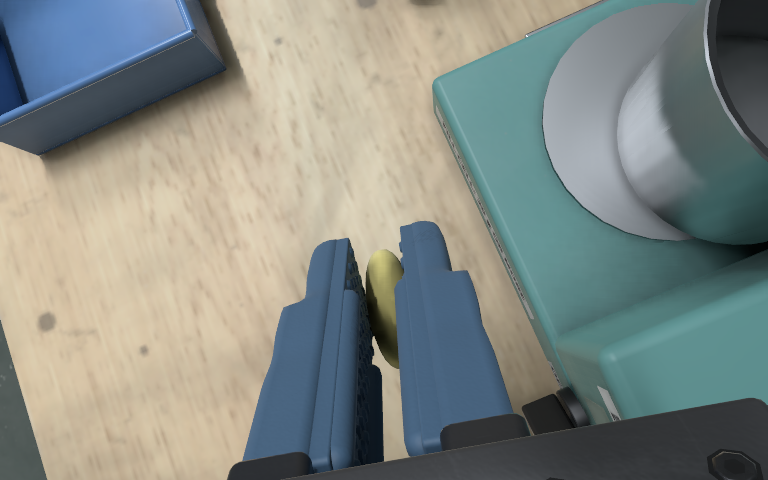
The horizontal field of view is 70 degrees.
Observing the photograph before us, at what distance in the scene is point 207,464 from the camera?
12.88 inches

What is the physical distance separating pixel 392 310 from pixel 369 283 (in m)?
0.01

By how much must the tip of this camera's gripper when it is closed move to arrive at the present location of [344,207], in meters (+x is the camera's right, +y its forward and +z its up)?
(-0.025, 0.184, 0.030)

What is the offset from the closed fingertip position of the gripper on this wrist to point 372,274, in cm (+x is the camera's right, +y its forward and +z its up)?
(-0.3, -0.7, 0.0)

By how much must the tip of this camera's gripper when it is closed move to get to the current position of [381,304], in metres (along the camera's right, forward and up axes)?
(-0.001, -0.010, -0.007)

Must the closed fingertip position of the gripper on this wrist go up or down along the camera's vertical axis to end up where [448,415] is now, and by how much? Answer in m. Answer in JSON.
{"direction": "down", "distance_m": 0.017}

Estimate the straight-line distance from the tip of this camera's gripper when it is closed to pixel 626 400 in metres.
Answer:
0.10

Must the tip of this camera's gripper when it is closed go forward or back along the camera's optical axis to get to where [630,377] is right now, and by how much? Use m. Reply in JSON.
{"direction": "forward", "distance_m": 0.032}

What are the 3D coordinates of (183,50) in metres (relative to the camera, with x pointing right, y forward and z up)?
(-0.118, 0.320, 0.111)

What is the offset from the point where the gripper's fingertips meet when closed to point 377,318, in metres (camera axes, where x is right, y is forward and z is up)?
(-0.002, -0.009, -0.011)

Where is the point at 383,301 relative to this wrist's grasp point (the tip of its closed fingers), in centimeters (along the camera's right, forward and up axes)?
(-0.1, -1.0, -0.6)

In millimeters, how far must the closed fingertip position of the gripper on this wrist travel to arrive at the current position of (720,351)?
119

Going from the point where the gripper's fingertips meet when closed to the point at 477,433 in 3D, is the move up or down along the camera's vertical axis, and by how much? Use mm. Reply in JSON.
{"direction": "down", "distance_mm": 17}

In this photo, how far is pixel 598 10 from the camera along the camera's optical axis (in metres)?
0.29

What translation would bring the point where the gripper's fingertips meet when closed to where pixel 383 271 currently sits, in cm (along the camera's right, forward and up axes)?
(-0.1, -0.8, 0.1)

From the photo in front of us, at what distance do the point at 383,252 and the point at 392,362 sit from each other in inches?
1.16

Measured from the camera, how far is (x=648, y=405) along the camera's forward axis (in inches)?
7.22

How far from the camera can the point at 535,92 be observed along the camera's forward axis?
287 millimetres

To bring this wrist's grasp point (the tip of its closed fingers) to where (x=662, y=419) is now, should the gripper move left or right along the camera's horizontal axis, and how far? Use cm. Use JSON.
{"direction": "right", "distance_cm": 3.1}
